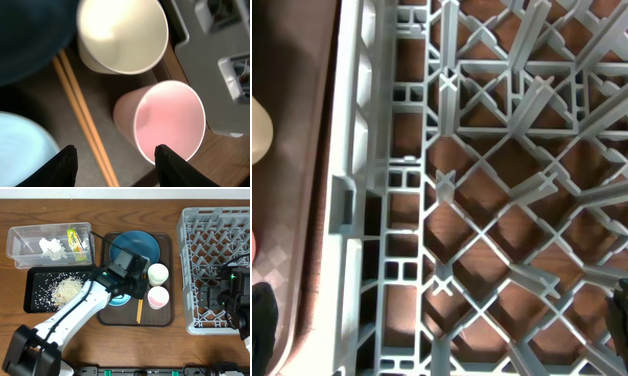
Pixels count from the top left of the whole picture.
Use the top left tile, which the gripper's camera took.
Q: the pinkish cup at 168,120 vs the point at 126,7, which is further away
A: The pinkish cup at 168,120
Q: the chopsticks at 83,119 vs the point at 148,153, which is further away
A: The chopsticks at 83,119
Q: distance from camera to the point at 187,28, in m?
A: Approximately 0.217 meters
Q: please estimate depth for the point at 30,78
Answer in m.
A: Approximately 0.180 meters
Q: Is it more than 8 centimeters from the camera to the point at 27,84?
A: Yes
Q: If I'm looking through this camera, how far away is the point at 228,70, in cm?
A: Approximately 21.2 centimeters
